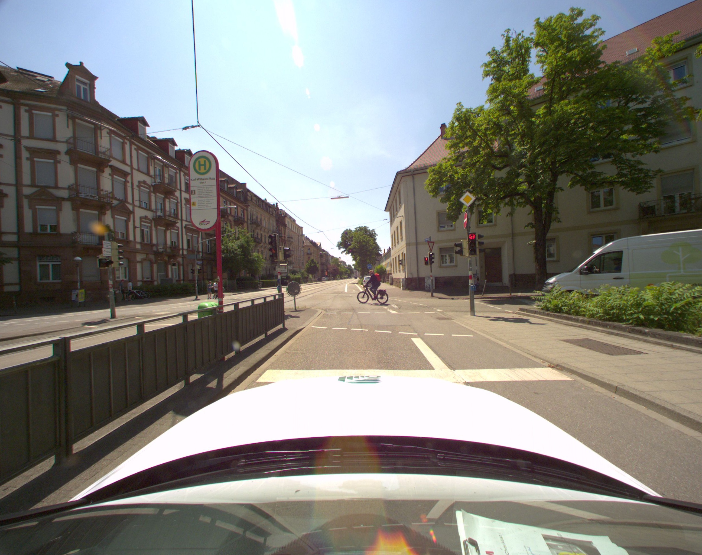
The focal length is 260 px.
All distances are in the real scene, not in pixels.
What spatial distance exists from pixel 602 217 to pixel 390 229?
21526 mm

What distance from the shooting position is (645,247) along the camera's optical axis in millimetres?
8274

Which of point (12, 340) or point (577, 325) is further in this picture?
point (12, 340)

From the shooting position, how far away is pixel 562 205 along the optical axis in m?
18.1

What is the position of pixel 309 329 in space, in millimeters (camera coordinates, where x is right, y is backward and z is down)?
(-1376, -7792, 1568)

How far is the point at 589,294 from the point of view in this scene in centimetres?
805

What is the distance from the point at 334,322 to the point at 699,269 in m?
10.8

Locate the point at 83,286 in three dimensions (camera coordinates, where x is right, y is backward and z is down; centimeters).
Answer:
(-2210, -2130, 87)

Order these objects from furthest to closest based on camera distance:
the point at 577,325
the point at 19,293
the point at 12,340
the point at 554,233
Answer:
1. the point at 19,293
2. the point at 554,233
3. the point at 12,340
4. the point at 577,325

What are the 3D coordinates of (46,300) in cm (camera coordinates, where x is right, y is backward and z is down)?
(-2384, -2026, 183)

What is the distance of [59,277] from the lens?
21.0 m

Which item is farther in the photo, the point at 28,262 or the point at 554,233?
the point at 28,262

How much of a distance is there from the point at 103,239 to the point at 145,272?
5403 millimetres

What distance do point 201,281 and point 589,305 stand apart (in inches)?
1301

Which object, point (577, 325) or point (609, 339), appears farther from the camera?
point (577, 325)

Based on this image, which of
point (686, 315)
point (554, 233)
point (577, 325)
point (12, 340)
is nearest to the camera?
point (686, 315)

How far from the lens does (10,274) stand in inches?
768

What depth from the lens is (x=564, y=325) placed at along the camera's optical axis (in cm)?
714

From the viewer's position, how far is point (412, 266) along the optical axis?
23133 mm

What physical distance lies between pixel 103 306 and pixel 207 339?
22.4m

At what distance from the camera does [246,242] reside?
38.9m

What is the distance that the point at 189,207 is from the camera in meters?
4.58

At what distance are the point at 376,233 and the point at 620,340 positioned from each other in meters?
59.3
